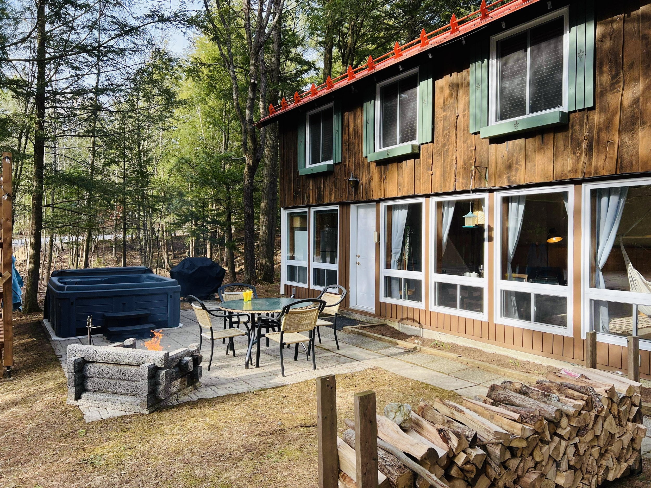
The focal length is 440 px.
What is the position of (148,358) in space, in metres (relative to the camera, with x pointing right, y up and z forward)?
(-1.68, -1.09, 4.14)

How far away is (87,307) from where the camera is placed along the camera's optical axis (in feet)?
23.3

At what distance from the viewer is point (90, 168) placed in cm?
1314

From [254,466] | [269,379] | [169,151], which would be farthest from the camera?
[169,151]

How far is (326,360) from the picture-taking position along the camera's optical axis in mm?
5840

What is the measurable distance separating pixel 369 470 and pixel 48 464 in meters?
2.53

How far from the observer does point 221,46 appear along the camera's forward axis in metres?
14.7

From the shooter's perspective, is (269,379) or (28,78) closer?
(269,379)

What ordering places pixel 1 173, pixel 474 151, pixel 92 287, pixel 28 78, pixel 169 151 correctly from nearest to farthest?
pixel 474 151 < pixel 92 287 < pixel 1 173 < pixel 28 78 < pixel 169 151

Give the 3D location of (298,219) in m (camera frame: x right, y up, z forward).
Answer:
(-0.64, 0.58, 10.33)

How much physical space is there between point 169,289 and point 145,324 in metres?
0.75

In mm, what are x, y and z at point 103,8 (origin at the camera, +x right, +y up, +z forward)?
(-4251, 4508, 8359)

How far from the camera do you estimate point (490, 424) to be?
2.50m

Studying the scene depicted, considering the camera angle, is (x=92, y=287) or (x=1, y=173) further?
(x=1, y=173)

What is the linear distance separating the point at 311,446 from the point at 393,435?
1283 mm

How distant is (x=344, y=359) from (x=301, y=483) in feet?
10.1

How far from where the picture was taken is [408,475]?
2.06 meters

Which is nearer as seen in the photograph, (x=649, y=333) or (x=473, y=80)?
(x=649, y=333)

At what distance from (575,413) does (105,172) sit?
474 inches

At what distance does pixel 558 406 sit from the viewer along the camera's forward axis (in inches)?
105

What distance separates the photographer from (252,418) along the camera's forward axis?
3.87 metres

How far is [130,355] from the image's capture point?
4.16 m

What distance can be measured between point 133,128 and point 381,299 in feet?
24.8
